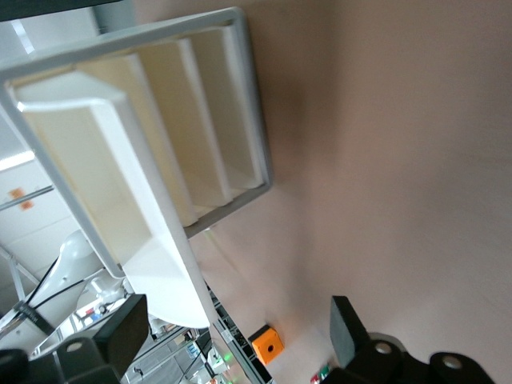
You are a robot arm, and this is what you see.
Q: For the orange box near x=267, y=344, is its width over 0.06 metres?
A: yep
